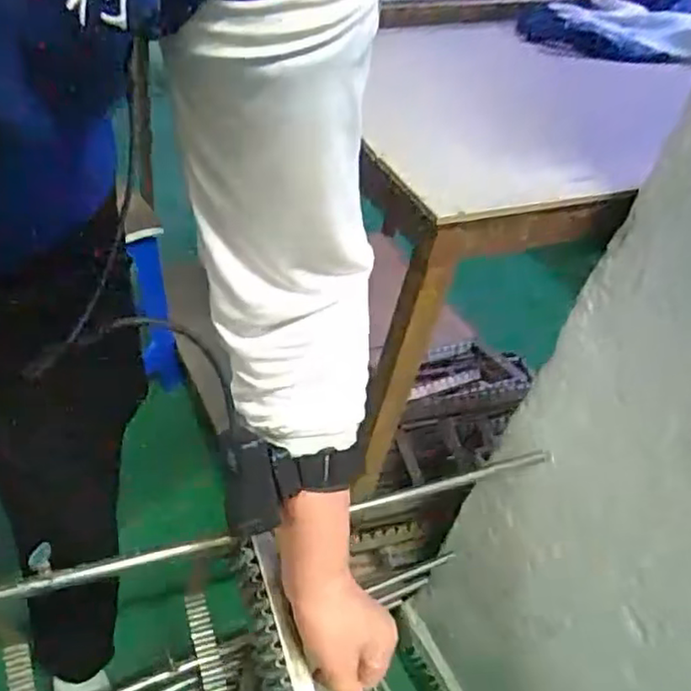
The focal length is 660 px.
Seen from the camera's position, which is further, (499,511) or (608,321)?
(499,511)

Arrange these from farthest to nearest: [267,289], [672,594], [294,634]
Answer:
[672,594] > [294,634] > [267,289]

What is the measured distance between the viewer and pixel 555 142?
896 mm

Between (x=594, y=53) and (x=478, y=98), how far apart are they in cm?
14.0

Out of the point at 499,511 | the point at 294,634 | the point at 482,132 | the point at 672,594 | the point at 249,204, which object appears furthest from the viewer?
the point at 482,132

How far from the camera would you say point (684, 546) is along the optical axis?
59.9 cm

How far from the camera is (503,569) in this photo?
80.3 centimetres

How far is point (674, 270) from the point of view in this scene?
589 millimetres

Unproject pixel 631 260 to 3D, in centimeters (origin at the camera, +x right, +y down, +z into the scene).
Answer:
(23.6, -6.3, 62.1)

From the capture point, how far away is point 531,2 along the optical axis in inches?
37.25

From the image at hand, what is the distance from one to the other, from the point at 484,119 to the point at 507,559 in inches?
21.60

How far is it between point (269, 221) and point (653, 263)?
1.259ft

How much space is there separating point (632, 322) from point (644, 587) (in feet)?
0.816

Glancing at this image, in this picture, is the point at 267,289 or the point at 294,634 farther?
the point at 294,634

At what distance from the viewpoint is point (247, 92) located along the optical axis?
0.303 m

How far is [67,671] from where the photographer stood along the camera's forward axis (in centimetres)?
85.8

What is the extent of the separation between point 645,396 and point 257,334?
382 millimetres

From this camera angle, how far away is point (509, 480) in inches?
30.96

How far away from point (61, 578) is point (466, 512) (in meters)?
0.558

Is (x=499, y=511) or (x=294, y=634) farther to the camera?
(x=499, y=511)

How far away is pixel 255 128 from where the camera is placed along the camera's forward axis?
0.315 metres

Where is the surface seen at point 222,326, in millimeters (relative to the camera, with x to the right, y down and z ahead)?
(-78, -9, 409)

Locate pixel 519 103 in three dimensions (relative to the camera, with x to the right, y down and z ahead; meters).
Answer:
(0.203, -0.281, 0.921)
